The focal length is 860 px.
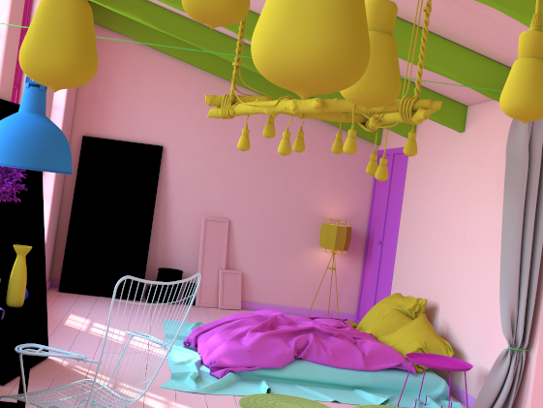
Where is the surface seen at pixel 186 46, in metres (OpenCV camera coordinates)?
(-1.23, -2.27, 12.28)

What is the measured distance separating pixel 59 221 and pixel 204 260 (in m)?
2.15

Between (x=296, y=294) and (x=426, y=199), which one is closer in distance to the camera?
(x=426, y=199)

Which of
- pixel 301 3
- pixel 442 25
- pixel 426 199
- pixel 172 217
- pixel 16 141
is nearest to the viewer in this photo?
pixel 301 3

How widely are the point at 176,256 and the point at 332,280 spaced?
233 cm

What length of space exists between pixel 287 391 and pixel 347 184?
5483mm

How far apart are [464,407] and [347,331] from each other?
1.40 metres

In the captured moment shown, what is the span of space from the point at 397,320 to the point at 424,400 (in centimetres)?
120

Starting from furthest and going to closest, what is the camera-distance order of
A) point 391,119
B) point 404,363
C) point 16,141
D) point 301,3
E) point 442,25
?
point 404,363 > point 442,25 > point 391,119 > point 16,141 > point 301,3

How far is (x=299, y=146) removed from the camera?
6926 millimetres

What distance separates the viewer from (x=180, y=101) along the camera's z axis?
12.4 m

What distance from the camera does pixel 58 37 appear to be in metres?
1.08

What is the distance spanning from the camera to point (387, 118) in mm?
6356

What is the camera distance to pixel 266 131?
22.3ft

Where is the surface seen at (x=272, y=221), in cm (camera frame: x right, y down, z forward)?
(1, 25, 1265)

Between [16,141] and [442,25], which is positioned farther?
[442,25]

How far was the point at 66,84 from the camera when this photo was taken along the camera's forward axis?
1.11 meters

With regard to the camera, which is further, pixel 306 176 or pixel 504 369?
pixel 306 176

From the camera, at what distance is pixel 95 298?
38.6 ft

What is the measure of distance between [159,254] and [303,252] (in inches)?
83.2

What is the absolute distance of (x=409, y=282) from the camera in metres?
10.4

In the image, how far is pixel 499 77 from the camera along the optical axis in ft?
23.3

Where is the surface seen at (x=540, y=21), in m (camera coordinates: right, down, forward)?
(0.52, -0.35, 1.65)
